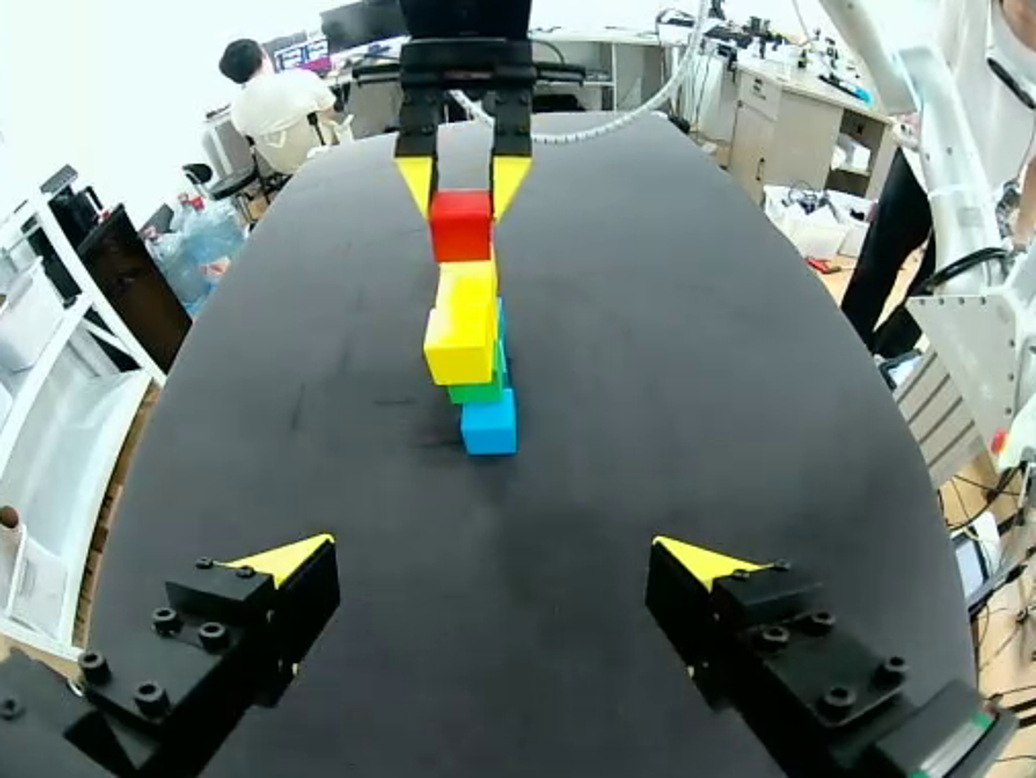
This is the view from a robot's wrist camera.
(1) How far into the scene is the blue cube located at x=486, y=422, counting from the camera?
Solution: 24.8 cm
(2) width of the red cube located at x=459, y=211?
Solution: 3.0 cm
